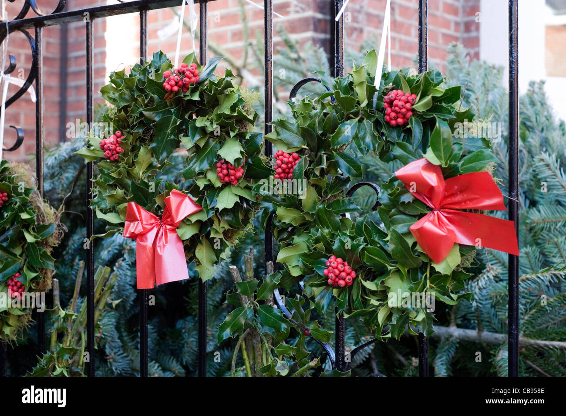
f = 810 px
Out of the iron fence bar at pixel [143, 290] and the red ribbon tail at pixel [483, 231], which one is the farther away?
the iron fence bar
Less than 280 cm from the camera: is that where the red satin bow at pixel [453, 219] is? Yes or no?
yes
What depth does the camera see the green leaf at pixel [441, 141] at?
about 116 cm
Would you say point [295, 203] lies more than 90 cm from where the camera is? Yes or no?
yes
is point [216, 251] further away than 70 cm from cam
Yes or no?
yes
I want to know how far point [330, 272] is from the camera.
about 123 cm
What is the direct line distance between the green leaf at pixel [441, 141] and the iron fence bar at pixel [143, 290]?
about 63 cm
